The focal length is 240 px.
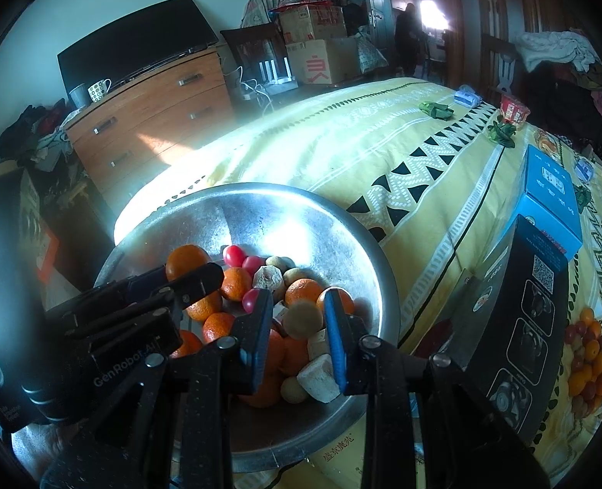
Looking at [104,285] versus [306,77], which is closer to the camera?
[104,285]

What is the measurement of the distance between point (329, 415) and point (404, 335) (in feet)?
0.39

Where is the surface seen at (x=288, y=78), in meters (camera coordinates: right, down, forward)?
(-0.074, -1.044, 1.227)

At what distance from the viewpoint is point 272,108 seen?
114.1cm

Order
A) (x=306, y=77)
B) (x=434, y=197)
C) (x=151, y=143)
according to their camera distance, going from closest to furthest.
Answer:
(x=434, y=197)
(x=151, y=143)
(x=306, y=77)

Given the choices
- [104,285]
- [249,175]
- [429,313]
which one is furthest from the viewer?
[249,175]

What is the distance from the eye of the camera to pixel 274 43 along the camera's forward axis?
1.21 metres

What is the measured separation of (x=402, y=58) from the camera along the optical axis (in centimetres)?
179.3

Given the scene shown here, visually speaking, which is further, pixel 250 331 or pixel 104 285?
pixel 104 285

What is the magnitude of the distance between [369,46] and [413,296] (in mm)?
1996

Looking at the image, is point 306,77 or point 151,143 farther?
point 306,77

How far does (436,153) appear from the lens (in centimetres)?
41.6

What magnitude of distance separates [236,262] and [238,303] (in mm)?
55

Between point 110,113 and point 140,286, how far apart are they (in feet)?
3.40

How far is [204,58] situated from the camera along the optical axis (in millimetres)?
783

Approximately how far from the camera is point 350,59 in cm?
129.8

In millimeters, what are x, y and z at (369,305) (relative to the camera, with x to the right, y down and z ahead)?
(60, 53, 195)

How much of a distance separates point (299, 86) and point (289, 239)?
1.46m

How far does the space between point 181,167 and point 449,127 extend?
71.2 cm

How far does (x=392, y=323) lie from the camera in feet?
0.54

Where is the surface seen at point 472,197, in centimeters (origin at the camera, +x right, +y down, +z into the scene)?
(29.3, -7.8, 32.2)

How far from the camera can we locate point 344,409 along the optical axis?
122mm

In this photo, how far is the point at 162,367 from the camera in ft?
0.20
